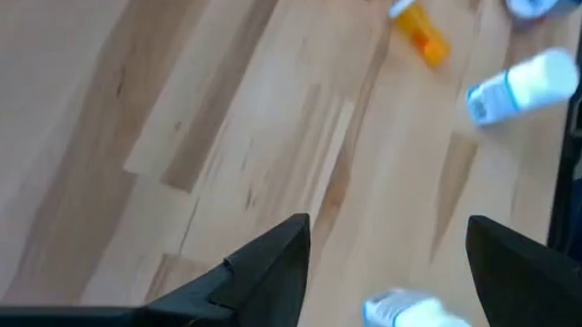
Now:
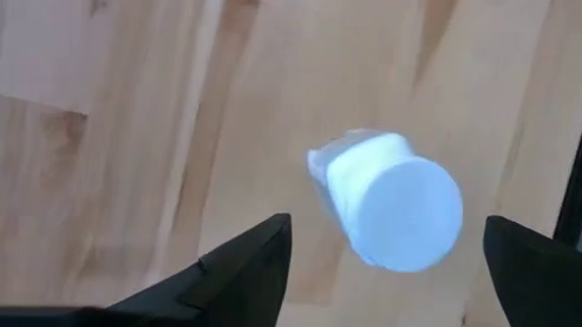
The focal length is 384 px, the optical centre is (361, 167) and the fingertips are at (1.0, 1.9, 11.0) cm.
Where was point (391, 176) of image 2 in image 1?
out of view
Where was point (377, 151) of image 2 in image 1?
[425, 313]
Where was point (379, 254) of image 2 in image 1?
out of view
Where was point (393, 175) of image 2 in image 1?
out of view
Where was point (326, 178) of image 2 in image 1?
out of view
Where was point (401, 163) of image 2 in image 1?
[443, 324]
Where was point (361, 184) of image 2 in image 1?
out of view
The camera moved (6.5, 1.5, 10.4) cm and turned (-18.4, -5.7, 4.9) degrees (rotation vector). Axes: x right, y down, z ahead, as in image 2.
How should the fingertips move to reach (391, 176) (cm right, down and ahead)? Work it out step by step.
In image 1: out of view, so can't triangulate
Depth ≈ 13.8 cm
Right of the camera = (x - centre x) × depth / focal length = (391 - 361) × 13.8 / 384 = 1.1 cm
Down from the camera = (y - centre y) × depth / focal length = (176 - 167) × 13.8 / 384 = 0.3 cm
From the fingertips = (right, down, depth) - fingertips = (1.1, 0.3, 13.8) - (1.0, 1.9, 11.0) = (0.1, -1.6, 2.8) cm
If I closed now, would that point be between the fingertips? no
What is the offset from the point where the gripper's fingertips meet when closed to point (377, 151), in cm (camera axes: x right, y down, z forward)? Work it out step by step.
In image 1: (425, 313)
Lens distortion: small
With the camera's turn undone = (425, 313) rotated by (18.4, 5.7, -4.9) degrees = (467, 178)
Shift in x = 467 - 377 = 90 px
Pixels from centre = 467 - 361 = 106 px
Depth = (focal length × move right - pixels from centre × move ahead) / shift = (384 × 6.5 - 106 × 10.4) / 90 = (2496 - 1102.4) / 90 = 1393.6 / 90 = 15.5 cm
Right of the camera = (x - centre x) × depth / focal length = (377 - 361) × 15.5 / 384 = 0.6 cm
Down from the camera = (y - centre y) × depth / focal length = (151 - 167) × 15.5 / 384 = -0.6 cm
From the fingertips = (right, down, depth) - fingertips = (0.6, -0.6, 15.5) - (1.0, 1.9, 11.0) = (-0.4, -2.5, 4.5) cm
If I closed now, would that point be between the fingertips? no
